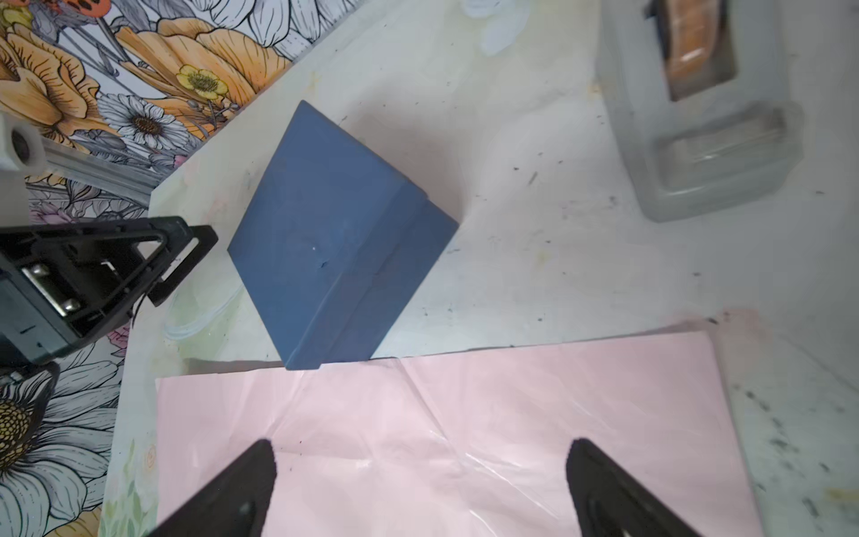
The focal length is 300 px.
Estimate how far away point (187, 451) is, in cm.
38.2
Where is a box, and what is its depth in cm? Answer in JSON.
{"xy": [334, 242], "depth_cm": 18.1}
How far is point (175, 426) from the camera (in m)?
0.412
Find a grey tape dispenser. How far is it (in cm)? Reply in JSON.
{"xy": [706, 125], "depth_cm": 12.9}
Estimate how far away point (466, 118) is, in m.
0.234
